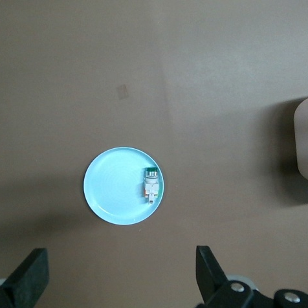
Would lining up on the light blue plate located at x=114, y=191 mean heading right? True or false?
False.

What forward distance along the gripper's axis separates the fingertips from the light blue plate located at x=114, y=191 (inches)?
16.7 inches.

